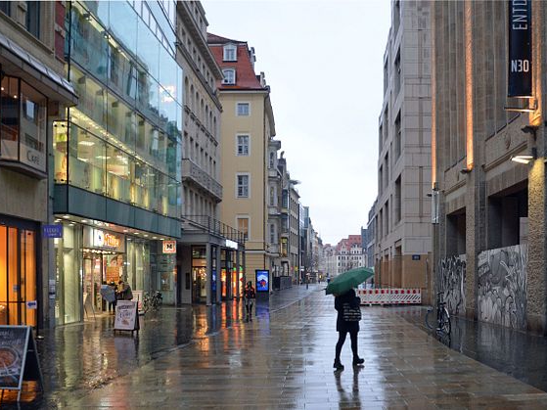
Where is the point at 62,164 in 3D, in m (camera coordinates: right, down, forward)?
(-6.78, -1.29, 24.13)

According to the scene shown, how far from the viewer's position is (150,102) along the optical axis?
34084 millimetres

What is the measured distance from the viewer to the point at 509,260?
2308cm

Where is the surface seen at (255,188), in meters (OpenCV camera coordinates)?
(-1.58, -1.50, 67.12)

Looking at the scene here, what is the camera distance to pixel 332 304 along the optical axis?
145 ft

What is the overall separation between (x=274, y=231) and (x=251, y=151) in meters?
15.0

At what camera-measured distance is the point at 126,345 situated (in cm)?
1836

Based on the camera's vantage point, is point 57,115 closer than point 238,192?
Yes

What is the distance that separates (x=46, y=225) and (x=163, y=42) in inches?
682

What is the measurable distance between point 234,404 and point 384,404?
6.49ft

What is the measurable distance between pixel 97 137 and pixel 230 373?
1596 cm

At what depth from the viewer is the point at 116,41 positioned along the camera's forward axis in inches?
1140

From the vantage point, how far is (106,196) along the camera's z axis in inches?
1091

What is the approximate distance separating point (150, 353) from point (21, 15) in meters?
10.7

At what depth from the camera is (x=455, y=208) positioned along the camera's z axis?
106 ft

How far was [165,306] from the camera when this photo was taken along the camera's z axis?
131 ft

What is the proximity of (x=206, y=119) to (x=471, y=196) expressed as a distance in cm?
2881

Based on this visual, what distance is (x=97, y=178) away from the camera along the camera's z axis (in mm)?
27053

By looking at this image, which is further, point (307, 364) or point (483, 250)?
point (483, 250)

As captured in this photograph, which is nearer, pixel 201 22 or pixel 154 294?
pixel 154 294

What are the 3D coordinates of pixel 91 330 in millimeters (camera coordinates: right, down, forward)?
(-5606, 3860, 23128)

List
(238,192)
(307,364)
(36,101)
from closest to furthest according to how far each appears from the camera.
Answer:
1. (307,364)
2. (36,101)
3. (238,192)

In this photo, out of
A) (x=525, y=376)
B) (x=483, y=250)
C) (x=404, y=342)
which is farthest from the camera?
(x=483, y=250)
